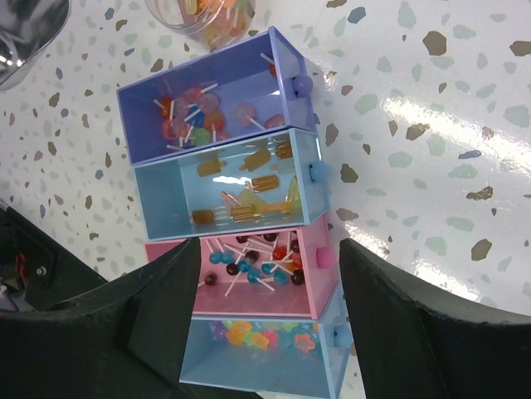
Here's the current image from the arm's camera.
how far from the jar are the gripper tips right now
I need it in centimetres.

My estimate: 24 centimetres.

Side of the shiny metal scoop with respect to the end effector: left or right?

From what I can see, left.

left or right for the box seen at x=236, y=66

The box seen at x=236, y=66? left.

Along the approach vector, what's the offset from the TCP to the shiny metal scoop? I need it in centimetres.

That'd be 17 centimetres.

